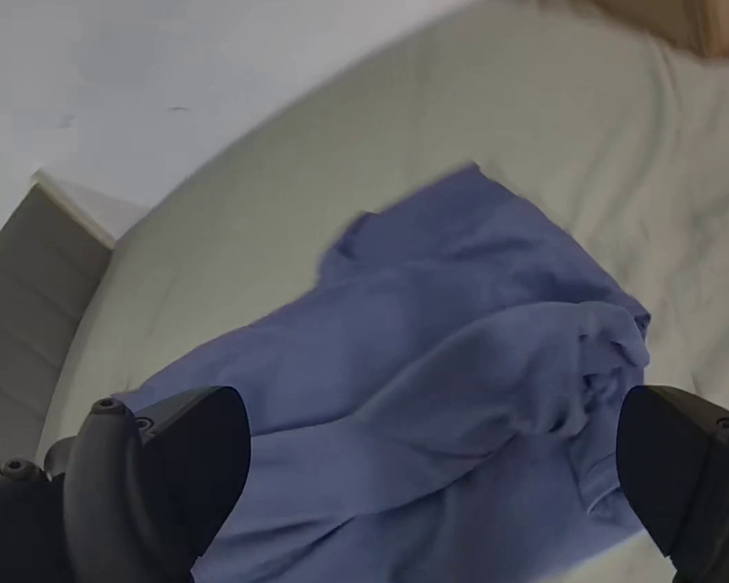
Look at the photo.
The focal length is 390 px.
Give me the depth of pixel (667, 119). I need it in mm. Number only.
260

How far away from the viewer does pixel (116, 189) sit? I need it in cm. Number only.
107.7

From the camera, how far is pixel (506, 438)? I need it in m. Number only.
0.196

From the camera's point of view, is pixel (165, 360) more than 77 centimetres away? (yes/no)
No

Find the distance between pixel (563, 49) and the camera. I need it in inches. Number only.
15.7

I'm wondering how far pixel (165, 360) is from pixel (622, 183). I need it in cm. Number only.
59.7

